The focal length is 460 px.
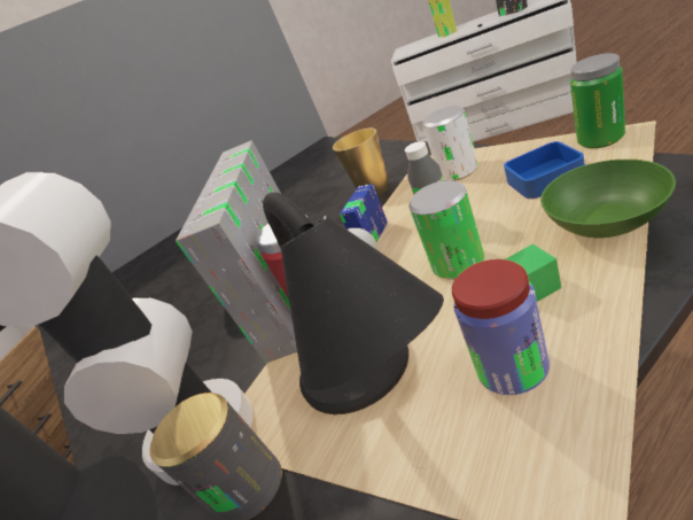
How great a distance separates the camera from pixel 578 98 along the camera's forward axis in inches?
27.40

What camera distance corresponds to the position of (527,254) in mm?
515

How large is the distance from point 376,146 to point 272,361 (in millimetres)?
453

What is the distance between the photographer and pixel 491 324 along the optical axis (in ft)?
1.226

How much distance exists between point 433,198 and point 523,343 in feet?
0.787

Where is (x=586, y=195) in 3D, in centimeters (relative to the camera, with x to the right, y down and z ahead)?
(32.6, -8.7, 60.9)

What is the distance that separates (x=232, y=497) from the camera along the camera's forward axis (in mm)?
411

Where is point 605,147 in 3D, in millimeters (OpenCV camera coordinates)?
(413, -179, 718)

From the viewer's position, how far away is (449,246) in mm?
569

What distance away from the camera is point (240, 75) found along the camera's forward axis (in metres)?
1.214

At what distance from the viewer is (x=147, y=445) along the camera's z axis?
1.728ft

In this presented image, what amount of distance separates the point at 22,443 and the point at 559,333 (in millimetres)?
442

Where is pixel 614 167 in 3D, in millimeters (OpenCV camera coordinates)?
(355, -123, 593)

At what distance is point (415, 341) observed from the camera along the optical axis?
53.7cm

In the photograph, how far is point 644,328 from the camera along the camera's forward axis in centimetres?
42.5

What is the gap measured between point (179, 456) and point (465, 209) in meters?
0.395

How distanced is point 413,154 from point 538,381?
1.213ft
